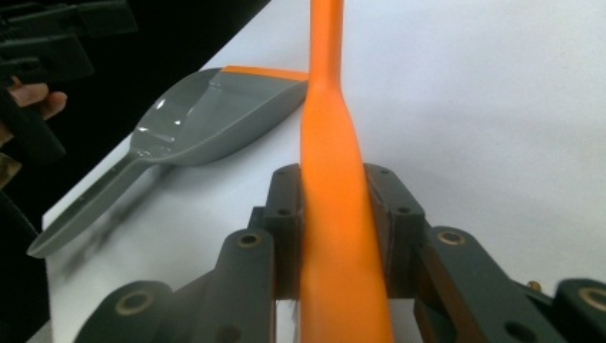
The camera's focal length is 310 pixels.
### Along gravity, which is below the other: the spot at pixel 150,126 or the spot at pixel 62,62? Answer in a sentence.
It's the spot at pixel 150,126.

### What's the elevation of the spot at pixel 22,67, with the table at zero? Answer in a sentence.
It's 5.0 inches up.

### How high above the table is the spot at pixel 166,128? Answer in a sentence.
Its height is 0.7 inches.

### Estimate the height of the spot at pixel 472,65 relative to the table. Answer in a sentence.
Its height is 0.0 inches.

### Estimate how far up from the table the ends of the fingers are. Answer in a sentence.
The tips are 2.0 inches up.

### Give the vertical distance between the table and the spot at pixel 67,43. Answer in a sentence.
It's 4.9 inches up.

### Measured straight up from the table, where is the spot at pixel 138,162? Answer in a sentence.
Its height is 1.3 inches.

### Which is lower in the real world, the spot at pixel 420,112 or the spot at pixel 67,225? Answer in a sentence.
It's the spot at pixel 420,112.

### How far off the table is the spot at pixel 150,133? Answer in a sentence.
It's 1.1 inches up.

